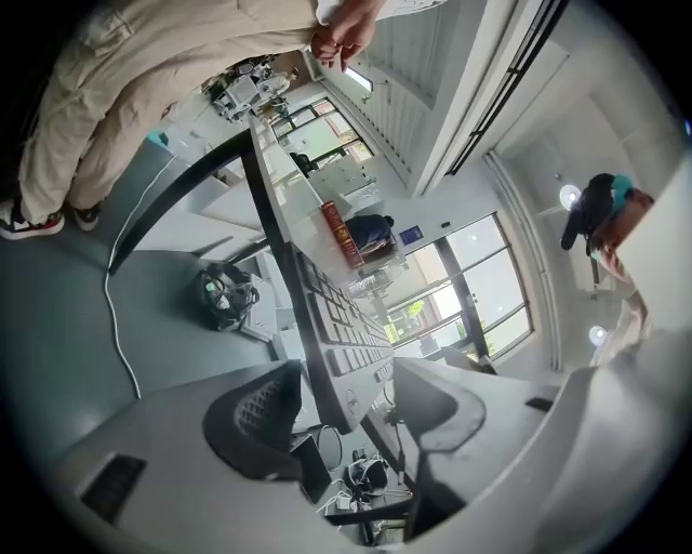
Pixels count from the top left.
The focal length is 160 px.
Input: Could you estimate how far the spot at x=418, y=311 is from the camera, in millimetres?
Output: Around 3180 mm
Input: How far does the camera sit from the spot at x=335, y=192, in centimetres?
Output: Around 276.8 cm
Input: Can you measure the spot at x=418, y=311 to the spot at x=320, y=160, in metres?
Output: Around 3.781 m
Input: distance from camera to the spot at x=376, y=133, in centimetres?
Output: Around 261.6 cm
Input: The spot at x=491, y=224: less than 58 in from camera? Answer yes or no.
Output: No
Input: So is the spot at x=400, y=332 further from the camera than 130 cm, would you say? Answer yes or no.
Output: Yes
